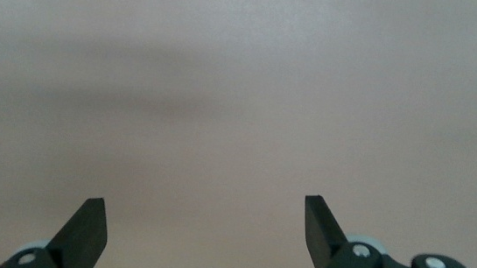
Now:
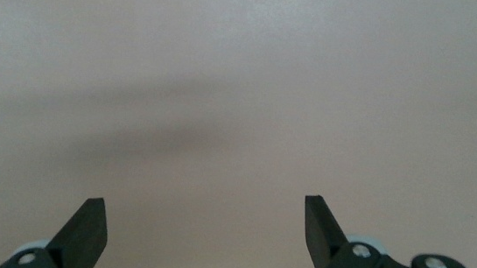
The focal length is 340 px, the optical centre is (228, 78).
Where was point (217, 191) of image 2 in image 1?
[184, 200]
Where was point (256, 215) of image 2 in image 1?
[216, 229]
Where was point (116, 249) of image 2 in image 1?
hidden
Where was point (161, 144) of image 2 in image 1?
[139, 146]
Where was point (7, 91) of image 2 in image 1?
out of view
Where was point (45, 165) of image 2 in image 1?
[21, 146]
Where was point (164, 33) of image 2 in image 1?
[162, 42]
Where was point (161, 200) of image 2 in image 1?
[128, 199]
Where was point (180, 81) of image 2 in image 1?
[169, 90]
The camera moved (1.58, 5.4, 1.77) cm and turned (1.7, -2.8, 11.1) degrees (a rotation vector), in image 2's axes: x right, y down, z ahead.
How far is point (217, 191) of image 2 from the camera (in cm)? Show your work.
In image 1: (184, 200)
Lens distortion: small
Without the rotation = (184, 200) rotated by (-1.7, 2.8, -11.1) degrees = (226, 216)
Shift in y = 216 - 191 = 25 px
Pixels from centre = 216 - 78 = 138 px
Depth = (focal length * move down - pixels from centre * move ahead) / shift = (340 * 5.4 - 138 * 1.77) / 25 = (1836 - 244.26) / 25 = 1591.74 / 25 = 63.7 cm
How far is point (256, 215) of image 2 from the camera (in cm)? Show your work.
In image 1: (216, 229)
Lens distortion: small
Without the rotation = (216, 229) rotated by (-1.7, 2.8, -11.1) degrees = (263, 239)
Shift in y = 239 - 215 = 24 px
Pixels from centre = 239 - 78 = 161 px
Depth = (focal length * move down - pixels from centre * move ahead) / shift = (340 * 5.4 - 161 * 1.77) / 24 = (1836 - 284.97) / 24 = 1551.03 / 24 = 64.6 cm
